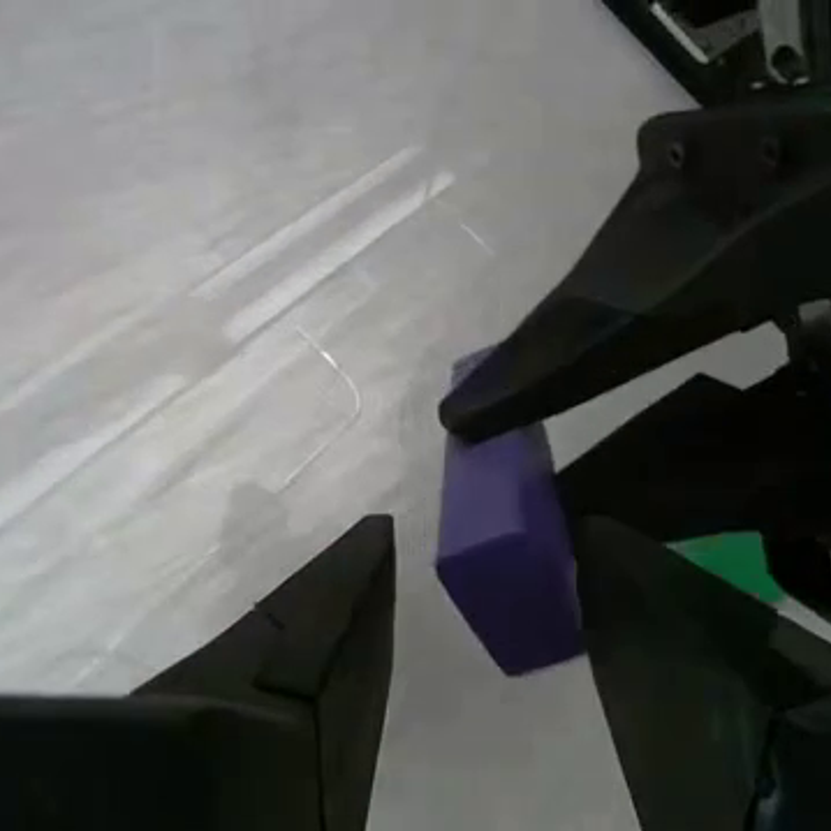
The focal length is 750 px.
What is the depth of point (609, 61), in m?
0.465
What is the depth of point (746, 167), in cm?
13.1
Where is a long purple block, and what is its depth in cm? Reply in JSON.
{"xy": [505, 559], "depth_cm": 11.1}
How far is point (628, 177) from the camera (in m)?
0.427
